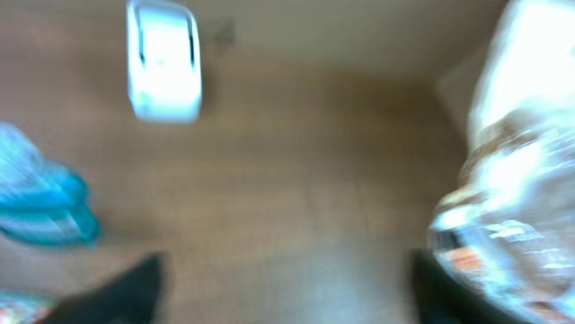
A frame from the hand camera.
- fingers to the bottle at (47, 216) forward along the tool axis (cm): 11
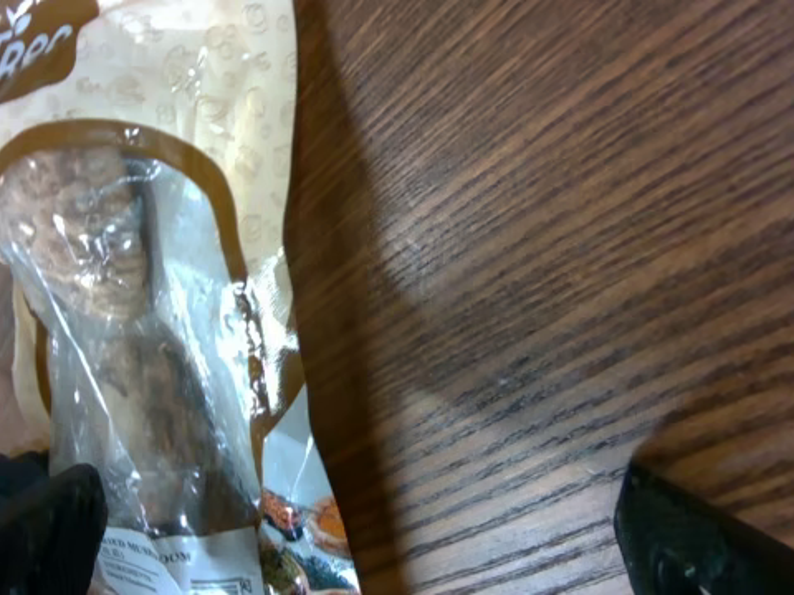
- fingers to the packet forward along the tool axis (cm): 5
